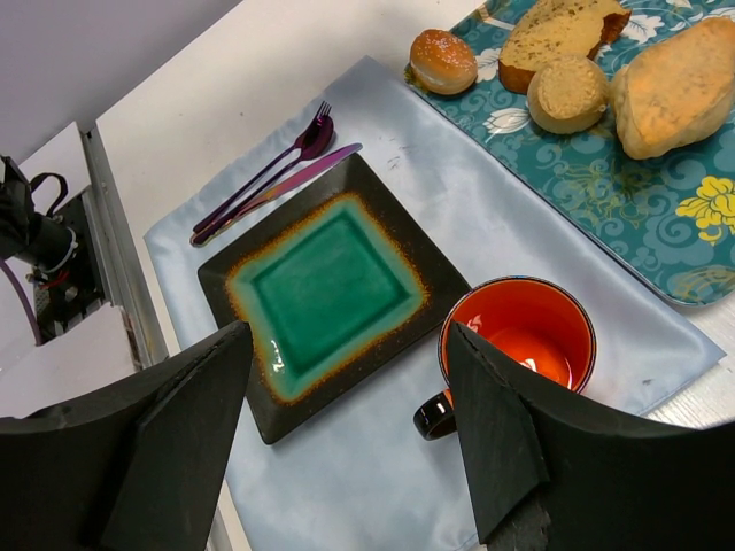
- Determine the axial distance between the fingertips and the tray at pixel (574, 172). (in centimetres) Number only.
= 23.4
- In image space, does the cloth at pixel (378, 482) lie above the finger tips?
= no
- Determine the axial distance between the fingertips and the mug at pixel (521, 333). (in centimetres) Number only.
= 9.6
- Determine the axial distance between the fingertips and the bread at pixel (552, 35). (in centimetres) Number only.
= 36.7
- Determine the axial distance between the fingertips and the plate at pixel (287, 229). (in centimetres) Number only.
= 24.8
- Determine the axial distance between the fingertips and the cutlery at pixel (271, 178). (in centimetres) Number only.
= 33.7
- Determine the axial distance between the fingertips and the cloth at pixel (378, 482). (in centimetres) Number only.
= 1.4
